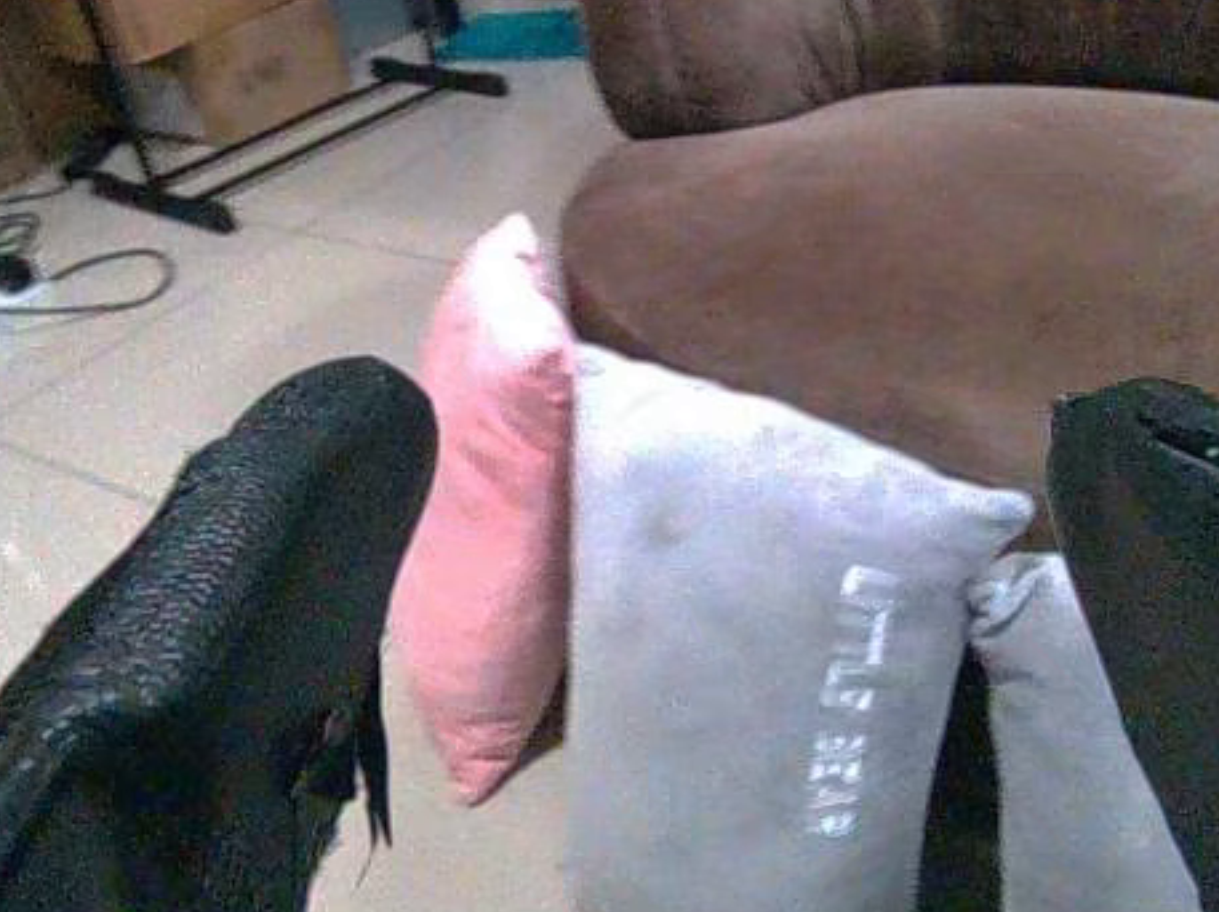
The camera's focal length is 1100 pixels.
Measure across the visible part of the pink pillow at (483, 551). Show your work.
Actual size ≈ 45.8 cm
Opposite edges: (464, 800), (510, 218)
Apparent size = √((510 − 464)² + (800 − 218)²) = 584 px
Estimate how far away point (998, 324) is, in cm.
60.2
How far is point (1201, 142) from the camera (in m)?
0.781
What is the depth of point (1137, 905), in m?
0.482
